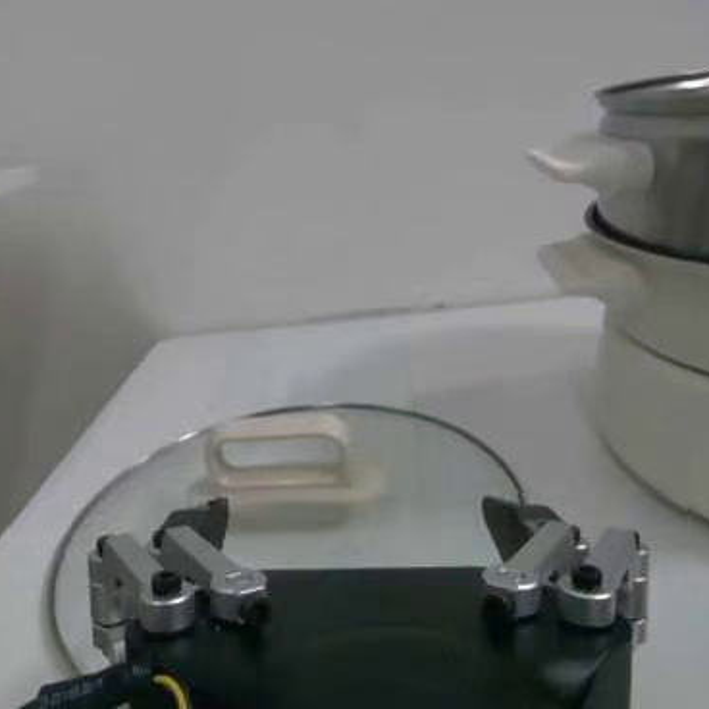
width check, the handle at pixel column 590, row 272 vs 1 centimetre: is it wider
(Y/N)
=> Y
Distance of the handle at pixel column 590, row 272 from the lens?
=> about 0.337 metres
